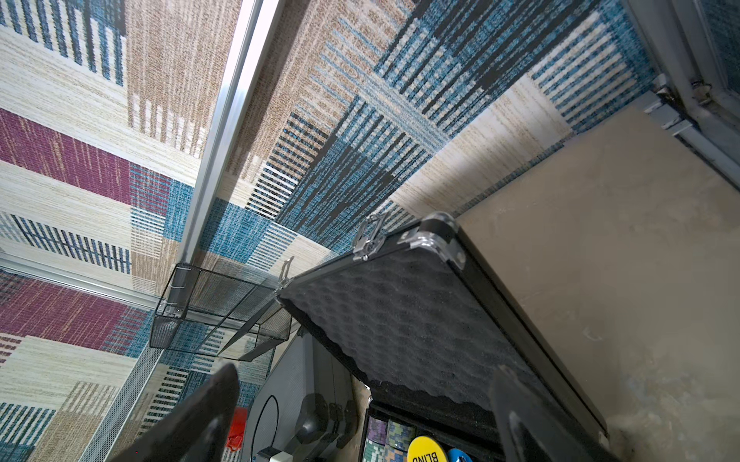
The grey poker set case at pixel [407, 307] — depth? Measure in cm.
Answer: 18.3
What's the along-axis gap between the gripper tips and the silver latch at pixel [366, 244]? Measure in cm.
Answer: 8.3
sideways and vertical correction to aim the gripper at the silver latch at pixel [366, 244]? Measure in cm. Positive means right and up.
Answer: -0.1, +0.5
Would you say the grey poker set case at pixel [407, 307] is left or right of the gripper?
Answer: right
